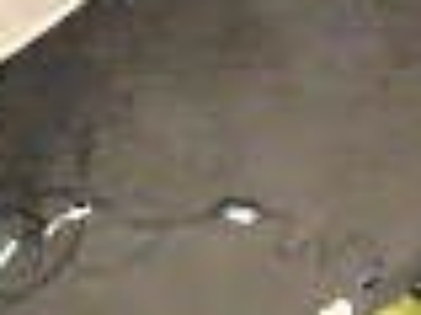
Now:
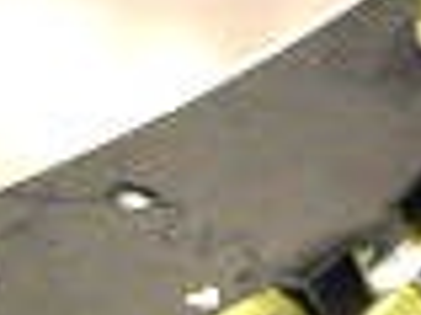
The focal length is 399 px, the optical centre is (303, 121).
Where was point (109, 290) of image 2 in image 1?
[239, 312]
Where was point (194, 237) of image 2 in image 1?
[314, 248]
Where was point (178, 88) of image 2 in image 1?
out of view
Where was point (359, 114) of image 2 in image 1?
out of view
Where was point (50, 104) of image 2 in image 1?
out of view
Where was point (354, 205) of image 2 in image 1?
out of view
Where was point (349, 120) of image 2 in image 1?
out of view
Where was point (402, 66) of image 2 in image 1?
out of view
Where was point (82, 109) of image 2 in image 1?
out of view
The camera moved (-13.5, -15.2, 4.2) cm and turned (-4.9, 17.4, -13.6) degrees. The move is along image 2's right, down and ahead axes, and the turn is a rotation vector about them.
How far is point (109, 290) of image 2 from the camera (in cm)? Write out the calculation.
Same point in image 1: (239, 312)
Lens distortion: too large to triangulate
Estimated depth ≈ 152.3 cm
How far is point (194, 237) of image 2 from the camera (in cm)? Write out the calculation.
Same point in image 1: (314, 248)
Lens distortion: too large to triangulate
Estimated depth ≈ 161.4 cm
